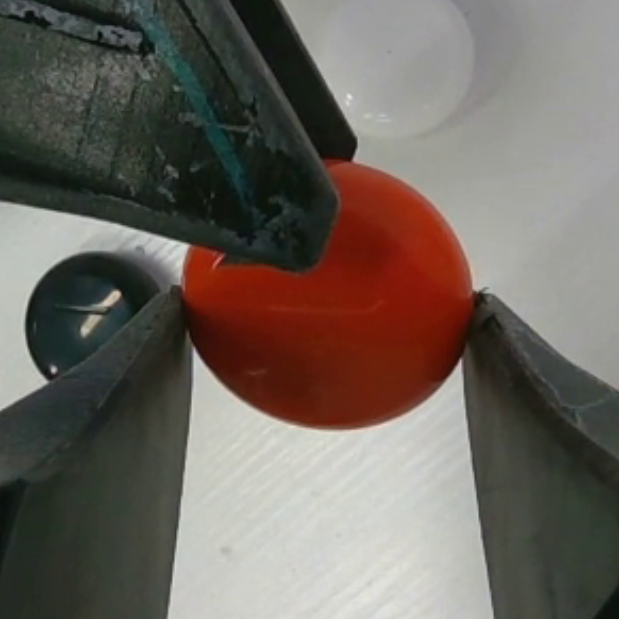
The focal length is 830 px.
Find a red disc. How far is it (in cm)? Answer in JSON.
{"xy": [339, 345], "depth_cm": 13.2}
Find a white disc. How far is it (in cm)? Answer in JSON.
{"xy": [396, 47], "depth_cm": 25.2}
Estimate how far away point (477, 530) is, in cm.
25.8
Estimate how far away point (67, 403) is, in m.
0.094
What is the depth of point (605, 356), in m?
0.252
